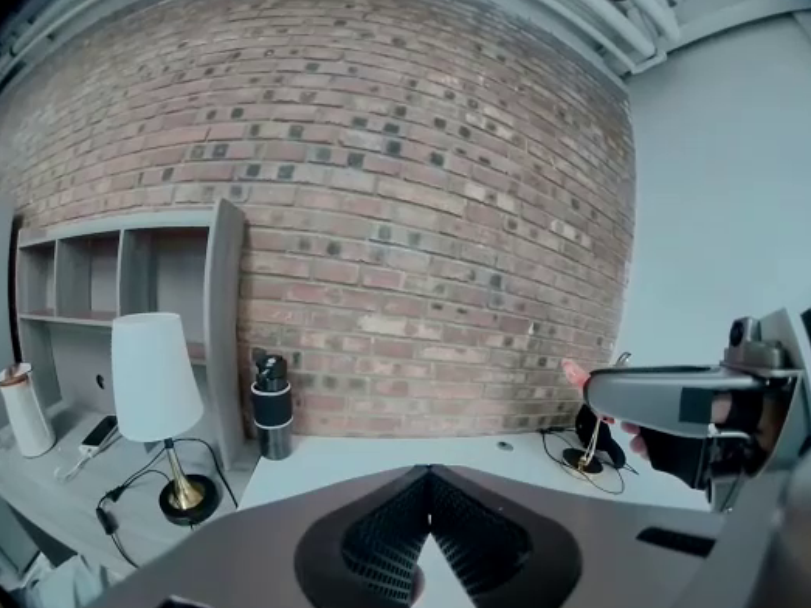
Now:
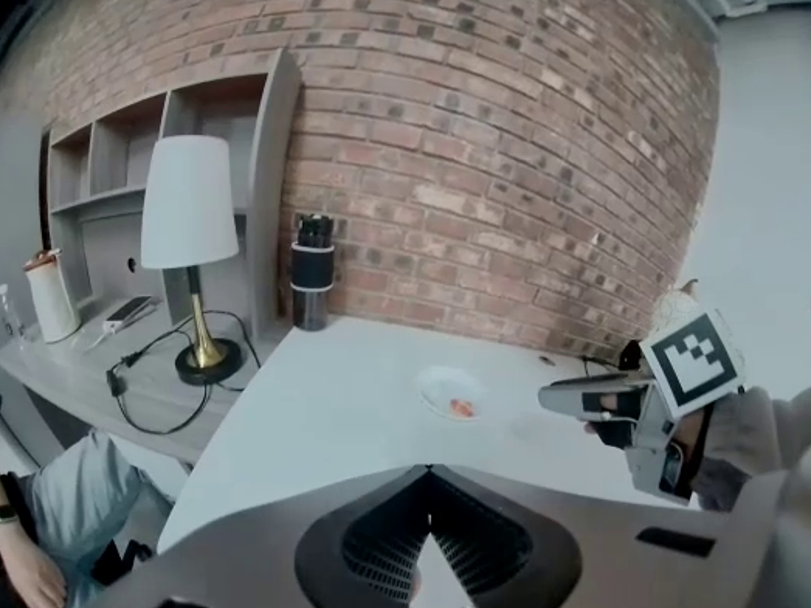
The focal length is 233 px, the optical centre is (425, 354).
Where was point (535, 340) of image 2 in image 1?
[491, 427]
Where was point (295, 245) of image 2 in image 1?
[254, 388]
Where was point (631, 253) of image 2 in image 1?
[568, 330]
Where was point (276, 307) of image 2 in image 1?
[243, 433]
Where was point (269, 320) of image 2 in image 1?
[237, 448]
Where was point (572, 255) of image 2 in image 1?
[512, 348]
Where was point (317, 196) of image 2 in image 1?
[270, 332]
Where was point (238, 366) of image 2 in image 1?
[216, 504]
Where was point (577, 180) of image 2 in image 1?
[506, 283]
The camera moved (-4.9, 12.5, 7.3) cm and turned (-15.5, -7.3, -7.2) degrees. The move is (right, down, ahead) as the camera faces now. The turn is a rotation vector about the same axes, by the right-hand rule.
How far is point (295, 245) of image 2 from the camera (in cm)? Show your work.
Same point in image 1: (254, 388)
Lens distortion: too large to triangulate
Depth ≈ 40.9 cm
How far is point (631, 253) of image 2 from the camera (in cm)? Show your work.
Same point in image 1: (568, 330)
Lens distortion: too large to triangulate
Depth ≈ 59.4 cm
